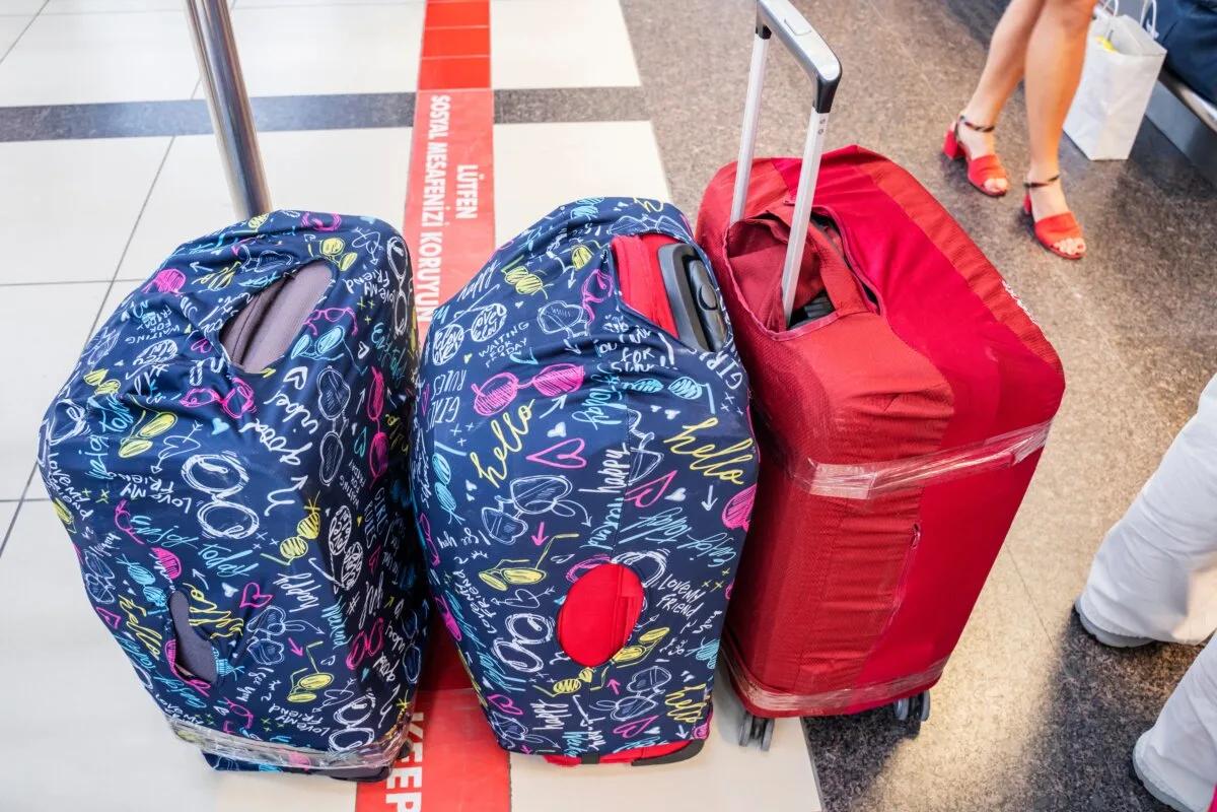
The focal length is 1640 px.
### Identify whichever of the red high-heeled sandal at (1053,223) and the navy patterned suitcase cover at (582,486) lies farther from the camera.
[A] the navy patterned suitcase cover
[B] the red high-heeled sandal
[B] the red high-heeled sandal

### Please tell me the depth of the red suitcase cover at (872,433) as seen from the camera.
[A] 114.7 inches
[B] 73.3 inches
[B] 73.3 inches

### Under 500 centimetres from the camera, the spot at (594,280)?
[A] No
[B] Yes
[B] Yes

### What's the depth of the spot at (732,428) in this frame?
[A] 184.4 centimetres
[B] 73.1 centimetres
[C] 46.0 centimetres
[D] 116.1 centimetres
[A] 184.4 centimetres

